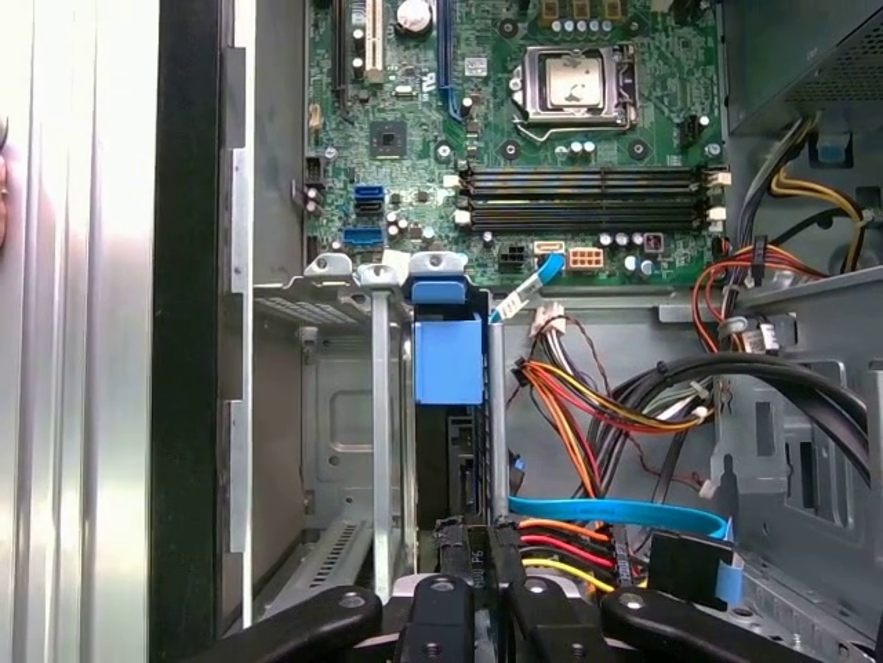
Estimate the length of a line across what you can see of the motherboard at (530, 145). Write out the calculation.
Physical size ≈ 24.5 cm
Edge pixels: (308, 145), (722, 145)
Size in pixels = 722 - 308 = 414 px
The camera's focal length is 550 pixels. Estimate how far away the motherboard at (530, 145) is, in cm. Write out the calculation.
Distance = focal length * physical size / size in pixels = 550 * 24.5 / 414 = 32.5 cm
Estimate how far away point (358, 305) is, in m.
0.236
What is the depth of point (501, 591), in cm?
12.0
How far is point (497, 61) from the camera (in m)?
0.326
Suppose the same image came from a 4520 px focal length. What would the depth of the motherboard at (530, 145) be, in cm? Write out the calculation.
Distance = focal length * physical size / size in pixels = 4520 * 24.5 / 414 = 267.5 cm
